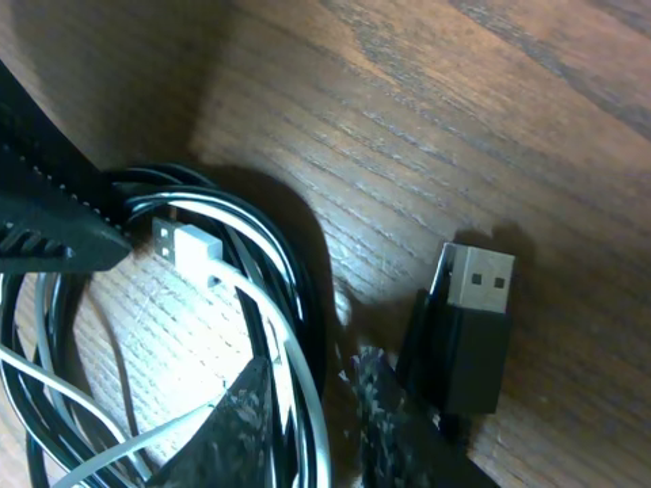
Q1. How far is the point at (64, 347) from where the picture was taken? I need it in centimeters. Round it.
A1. 15 cm

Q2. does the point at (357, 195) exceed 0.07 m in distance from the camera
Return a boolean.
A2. True

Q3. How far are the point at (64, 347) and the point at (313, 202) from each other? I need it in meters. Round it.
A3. 0.10 m

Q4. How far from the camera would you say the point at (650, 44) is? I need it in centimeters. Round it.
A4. 9 cm

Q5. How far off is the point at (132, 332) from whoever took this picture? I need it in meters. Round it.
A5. 0.14 m

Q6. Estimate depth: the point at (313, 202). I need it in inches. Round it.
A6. 5 in

